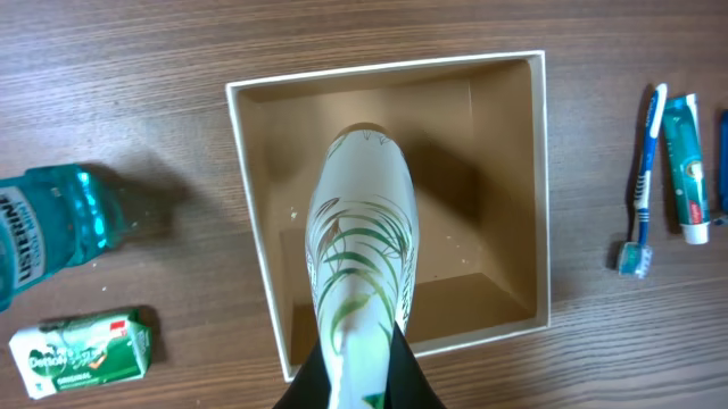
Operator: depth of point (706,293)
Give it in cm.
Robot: I'd estimate 39.4 cm.
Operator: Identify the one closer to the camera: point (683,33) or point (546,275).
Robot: The nearer one is point (546,275).
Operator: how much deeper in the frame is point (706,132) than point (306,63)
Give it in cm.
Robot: Looks like 5.8 cm.
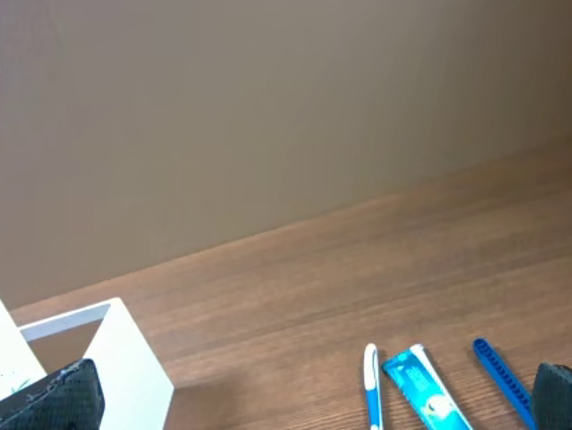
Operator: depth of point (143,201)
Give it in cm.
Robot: I'd estimate 62.3 cm.
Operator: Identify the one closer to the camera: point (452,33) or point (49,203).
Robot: The nearer one is point (452,33).
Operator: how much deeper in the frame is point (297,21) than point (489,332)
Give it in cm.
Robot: Looks like 20.0 cm.
